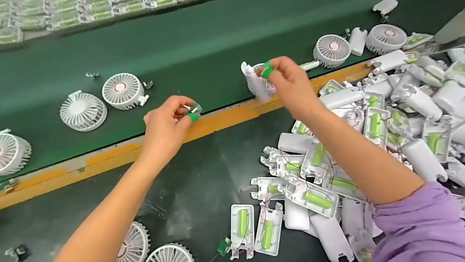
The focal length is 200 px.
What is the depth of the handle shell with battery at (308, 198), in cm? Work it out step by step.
Edge pixels: (277, 184), (336, 210)
True size ≈ 12.1 cm
Size in the image = √((336 - 277)² + (210 - 184)²) = 64 px
Distance from the camera = focal length · true size / size in the image = 200 · 12.1 / 64 = 37.8 cm
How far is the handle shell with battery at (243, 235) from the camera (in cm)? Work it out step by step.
Edge pixels: (239, 204), (238, 258)
True size ≈ 10.9 cm
Size in the image = √((239 - 238)² + (258 - 204)²) = 54 px
Distance from the camera = focal length · true size / size in the image = 200 · 10.9 / 54 = 40.4 cm
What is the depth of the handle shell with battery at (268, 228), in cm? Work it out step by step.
Edge pixels: (276, 201), (269, 255)
True size ≈ 10.7 cm
Size in the image = √((276 - 269)² + (255 - 201)²) = 54 px
Distance from the camera = focal length · true size / size in the image = 200 · 10.7 / 54 = 39.6 cm
